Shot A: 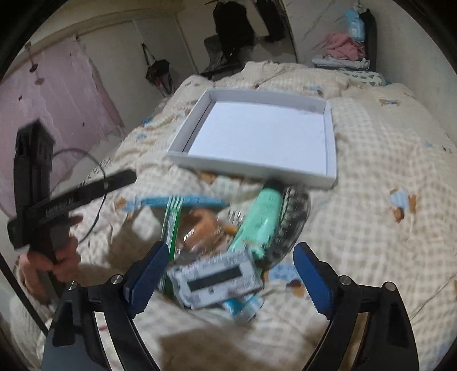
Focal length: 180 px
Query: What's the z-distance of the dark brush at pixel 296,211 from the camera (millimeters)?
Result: About 220 mm.
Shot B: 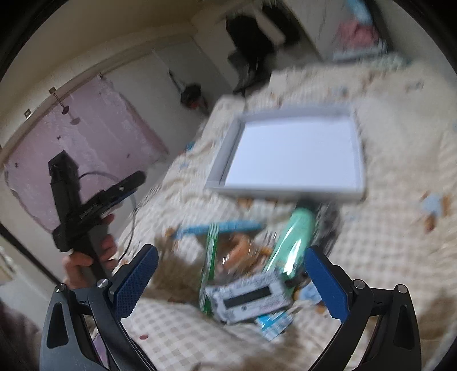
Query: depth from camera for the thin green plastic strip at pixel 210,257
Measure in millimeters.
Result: The depth is 247 mm.
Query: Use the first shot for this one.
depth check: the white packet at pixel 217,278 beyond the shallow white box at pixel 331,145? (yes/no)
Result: No
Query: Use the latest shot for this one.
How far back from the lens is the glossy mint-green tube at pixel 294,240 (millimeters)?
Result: The depth is 222 mm.
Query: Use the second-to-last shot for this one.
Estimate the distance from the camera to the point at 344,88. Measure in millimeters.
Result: I'd estimate 419 mm.
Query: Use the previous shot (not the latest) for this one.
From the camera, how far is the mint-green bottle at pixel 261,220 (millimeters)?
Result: It's 228 mm away.
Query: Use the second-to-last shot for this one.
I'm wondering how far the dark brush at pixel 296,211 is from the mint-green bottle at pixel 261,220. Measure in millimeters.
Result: Looks like 47 mm.
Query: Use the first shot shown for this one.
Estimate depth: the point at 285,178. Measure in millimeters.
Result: Close to 249 mm.
